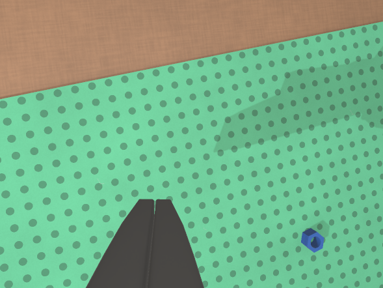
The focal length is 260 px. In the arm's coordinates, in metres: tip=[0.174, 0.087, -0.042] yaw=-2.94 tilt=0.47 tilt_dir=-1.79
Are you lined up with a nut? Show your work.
Nut: at (316, 241)
Spot straight below the gripper: (147, 187)
Offset right in the picture ≈ 0.124 m
Offset up in the picture ≈ -0.043 m
Picture right, in the arm's axes = (cos(yaw), sin(yaw)) = (cos(-2.94), sin(-2.94)) = (-0.980, -0.200)
Picture up, in the arm's axes = (-sin(yaw), cos(yaw)) = (0.200, -0.980)
Move = offset right · picture right + offset up · picture up = 0.124 · (-0.980, -0.200) + (-0.043) · (0.200, -0.980) = (-0.130, 0.017) m
New position = tip + move = (0.174, 0.087) + (-0.130, 0.017) = (0.044, 0.104) m
Length of the move = √((-0.130)² + 0.017²) = 0.131 m
Lined up (within 0.02 m)? 0.131 ≥ 0.02, so no
